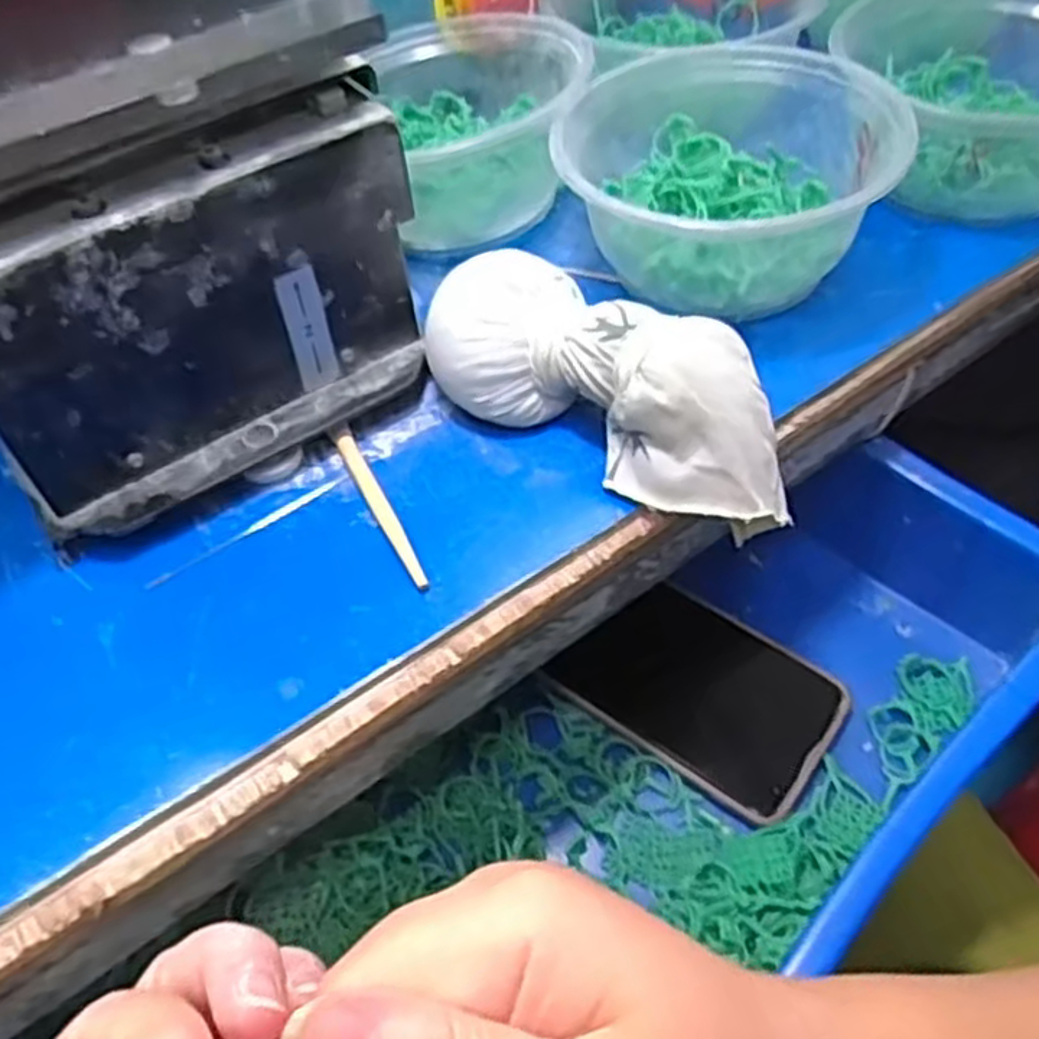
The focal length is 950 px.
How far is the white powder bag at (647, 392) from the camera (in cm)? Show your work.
Edge pixels: (423, 323), (780, 472)
True size ≈ 13.8 cm
Size in the image = √((780 − 423)² + (472 − 323)²) = 387 px
Distance from the camera = focal length × true size ÷ size in the image = 950 × 13.8 ÷ 387 = 33.9 cm
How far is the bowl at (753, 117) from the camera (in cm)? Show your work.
Edge pixels: (550, 147), (918, 147)
True size ≈ 15.3 cm
Size in the image = 918 − 550 = 368 px
Distance from the camera = focal length × true size ÷ size in the image = 950 × 15.3 ÷ 368 = 39.5 cm
